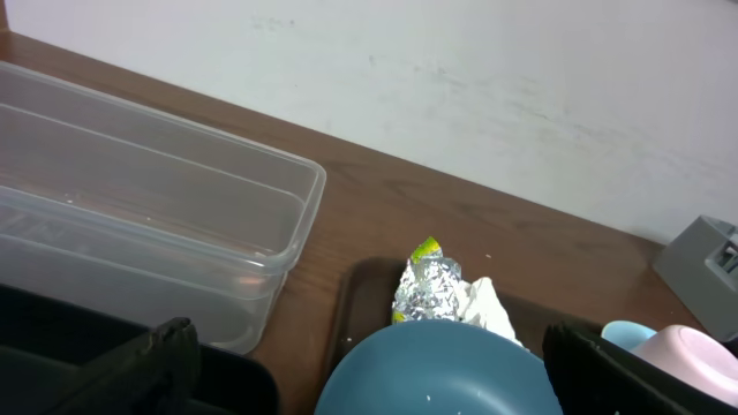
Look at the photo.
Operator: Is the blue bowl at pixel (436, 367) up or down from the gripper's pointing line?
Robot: down
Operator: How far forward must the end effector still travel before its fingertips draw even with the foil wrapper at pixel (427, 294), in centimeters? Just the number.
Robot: 18.3
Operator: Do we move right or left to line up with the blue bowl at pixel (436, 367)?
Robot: right
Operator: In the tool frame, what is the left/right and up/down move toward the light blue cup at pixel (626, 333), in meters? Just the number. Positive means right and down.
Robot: 0.233, 0.179
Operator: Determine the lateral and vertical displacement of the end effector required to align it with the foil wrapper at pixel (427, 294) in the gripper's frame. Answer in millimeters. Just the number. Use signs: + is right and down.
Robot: 47, 134
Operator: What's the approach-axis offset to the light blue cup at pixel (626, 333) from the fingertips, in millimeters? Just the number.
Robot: 183
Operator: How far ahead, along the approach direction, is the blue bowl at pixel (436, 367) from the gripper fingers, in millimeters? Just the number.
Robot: 125
